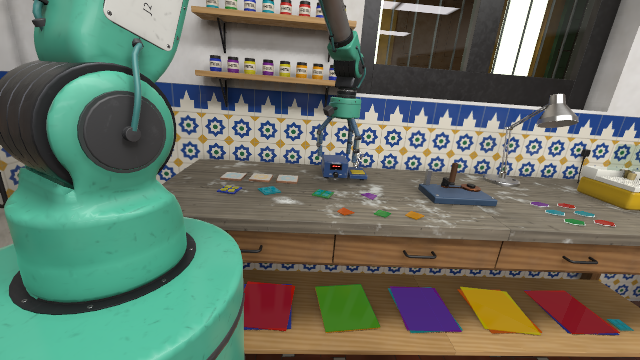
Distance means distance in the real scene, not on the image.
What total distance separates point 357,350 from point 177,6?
130.4 centimetres

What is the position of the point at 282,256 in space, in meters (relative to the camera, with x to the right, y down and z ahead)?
(-0.126, 0.257, 0.953)

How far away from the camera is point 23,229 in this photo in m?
0.275

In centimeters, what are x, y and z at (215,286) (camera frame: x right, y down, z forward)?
(-12.7, 12.9, 34.3)

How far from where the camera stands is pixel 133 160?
0.304 meters

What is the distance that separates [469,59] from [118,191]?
1777 mm

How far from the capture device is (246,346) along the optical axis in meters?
1.173

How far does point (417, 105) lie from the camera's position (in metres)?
1.491

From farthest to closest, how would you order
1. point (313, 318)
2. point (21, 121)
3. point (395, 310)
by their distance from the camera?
point (395, 310) > point (313, 318) > point (21, 121)

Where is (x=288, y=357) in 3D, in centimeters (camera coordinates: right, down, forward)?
(-15.4, 86.8, 138.6)

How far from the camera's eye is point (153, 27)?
1.019 feet

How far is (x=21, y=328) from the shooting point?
0.269 m

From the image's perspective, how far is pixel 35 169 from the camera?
311 millimetres

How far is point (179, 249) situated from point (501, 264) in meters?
1.066

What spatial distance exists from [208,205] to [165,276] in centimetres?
63.1

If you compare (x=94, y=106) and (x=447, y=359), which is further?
(x=447, y=359)

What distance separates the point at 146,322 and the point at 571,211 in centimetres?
147.3

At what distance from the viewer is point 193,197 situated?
3.313ft

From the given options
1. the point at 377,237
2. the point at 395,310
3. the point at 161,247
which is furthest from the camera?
the point at 395,310

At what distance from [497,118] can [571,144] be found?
48.4 cm

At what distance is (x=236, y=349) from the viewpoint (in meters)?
0.373

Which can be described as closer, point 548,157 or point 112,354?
point 112,354

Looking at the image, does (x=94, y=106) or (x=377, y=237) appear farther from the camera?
(x=377, y=237)
